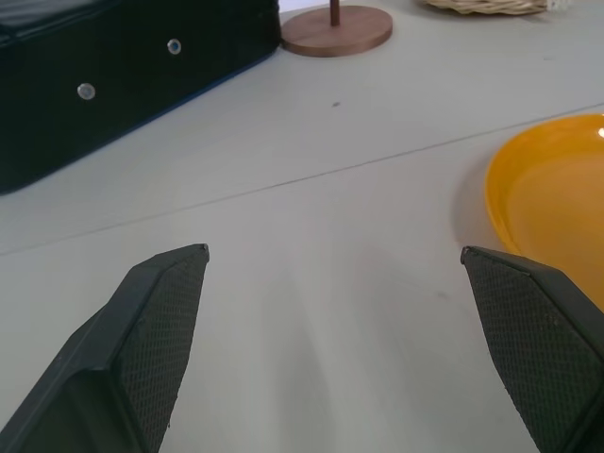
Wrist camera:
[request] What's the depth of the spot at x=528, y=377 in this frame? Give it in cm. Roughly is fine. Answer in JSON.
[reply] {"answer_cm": 7}
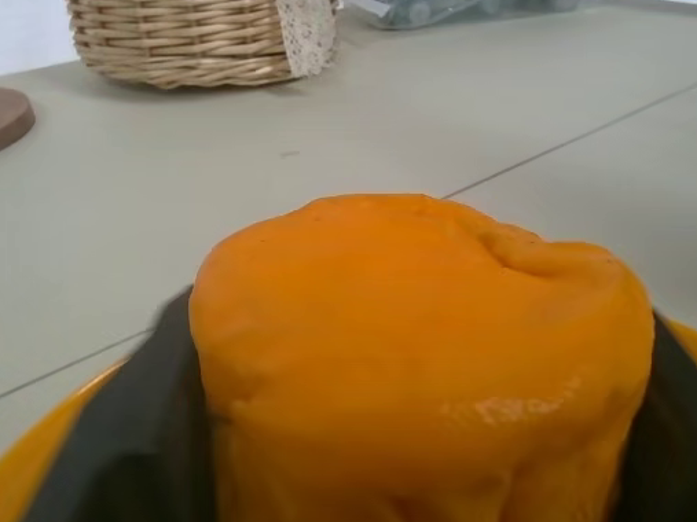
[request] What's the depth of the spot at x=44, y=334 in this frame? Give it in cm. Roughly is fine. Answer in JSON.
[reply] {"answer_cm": 18}
